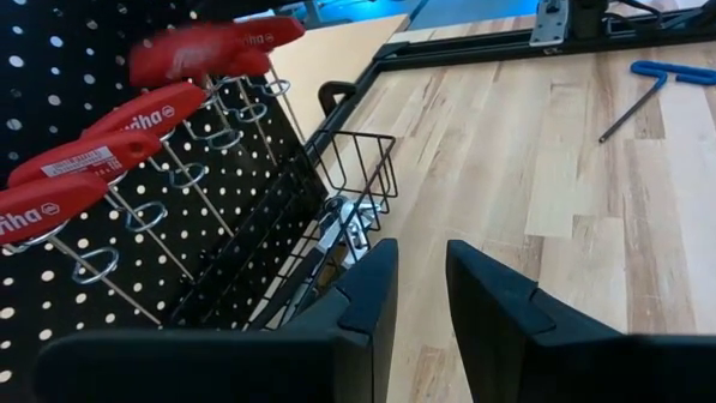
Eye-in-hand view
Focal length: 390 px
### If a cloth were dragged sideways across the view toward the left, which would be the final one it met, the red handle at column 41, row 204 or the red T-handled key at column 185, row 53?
the red handle

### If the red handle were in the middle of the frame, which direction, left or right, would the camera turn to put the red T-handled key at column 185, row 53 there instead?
right

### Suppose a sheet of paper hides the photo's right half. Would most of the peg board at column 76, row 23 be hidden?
no

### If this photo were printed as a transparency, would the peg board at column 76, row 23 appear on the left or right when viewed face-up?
left

